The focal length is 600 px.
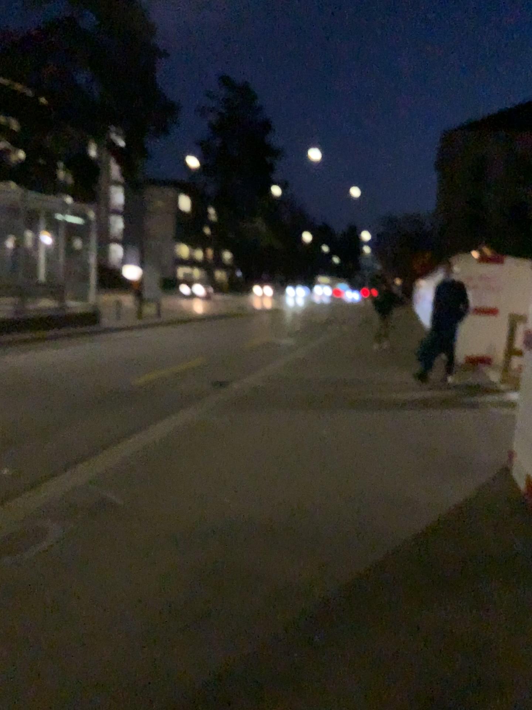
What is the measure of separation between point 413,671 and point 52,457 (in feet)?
10.7

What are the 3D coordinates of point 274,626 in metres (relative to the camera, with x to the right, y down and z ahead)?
(0.04, 1.09, 2.33)

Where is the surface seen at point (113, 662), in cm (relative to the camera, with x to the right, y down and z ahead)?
(-53, 110, 208)

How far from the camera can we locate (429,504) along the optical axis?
3812 mm

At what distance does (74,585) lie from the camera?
2588 millimetres

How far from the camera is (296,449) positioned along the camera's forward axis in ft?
16.4

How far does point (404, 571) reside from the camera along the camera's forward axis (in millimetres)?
2879

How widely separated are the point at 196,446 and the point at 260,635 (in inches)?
107

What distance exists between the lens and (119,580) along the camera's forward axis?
265 cm

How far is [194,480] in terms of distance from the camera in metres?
4.07

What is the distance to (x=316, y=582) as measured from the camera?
2.71 m

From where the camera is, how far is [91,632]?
2248 millimetres

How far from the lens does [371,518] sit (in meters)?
3.53

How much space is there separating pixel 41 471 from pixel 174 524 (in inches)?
55.2

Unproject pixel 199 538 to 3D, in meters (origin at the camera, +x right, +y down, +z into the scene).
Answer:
(-0.34, 1.00, 3.13)

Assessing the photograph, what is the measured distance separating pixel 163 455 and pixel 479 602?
2.69 m

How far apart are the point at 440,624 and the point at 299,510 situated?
129 centimetres
